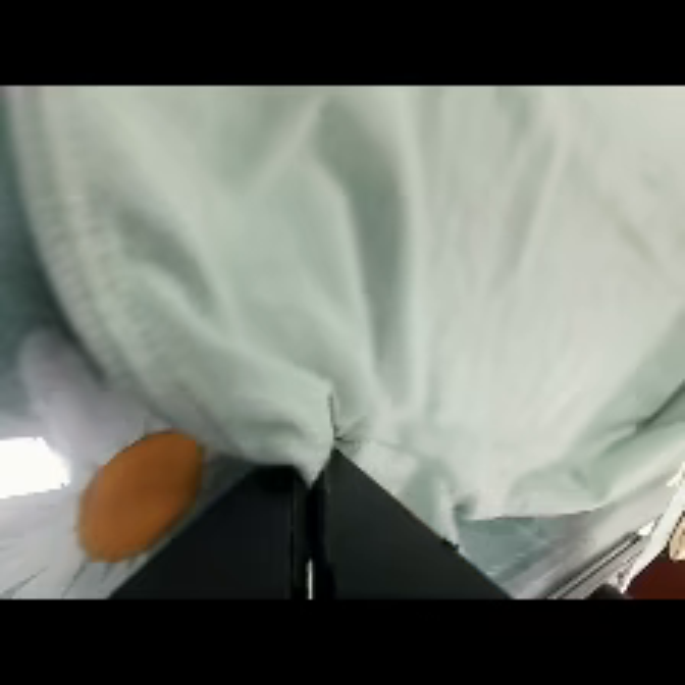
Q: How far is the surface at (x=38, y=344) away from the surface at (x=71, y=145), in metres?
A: about 0.040m
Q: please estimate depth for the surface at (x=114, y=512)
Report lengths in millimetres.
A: about 180mm
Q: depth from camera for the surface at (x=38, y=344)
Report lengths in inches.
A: about 5.6in
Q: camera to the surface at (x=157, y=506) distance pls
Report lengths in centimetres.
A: about 19.1cm
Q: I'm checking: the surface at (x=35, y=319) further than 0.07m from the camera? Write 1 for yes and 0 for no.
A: 1
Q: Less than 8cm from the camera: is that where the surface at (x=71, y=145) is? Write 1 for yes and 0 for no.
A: 0
